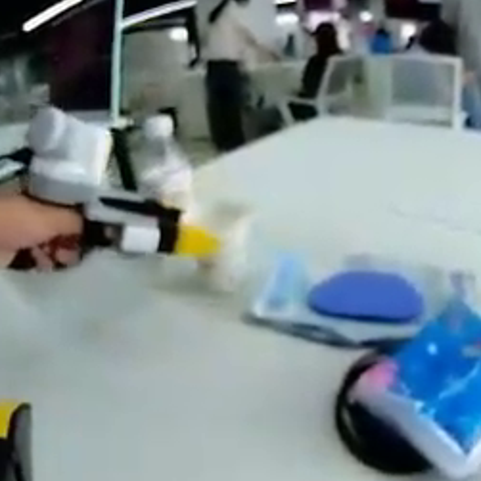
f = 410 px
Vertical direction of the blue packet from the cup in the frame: down
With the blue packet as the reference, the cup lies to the left in the picture.
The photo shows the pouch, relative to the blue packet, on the left.
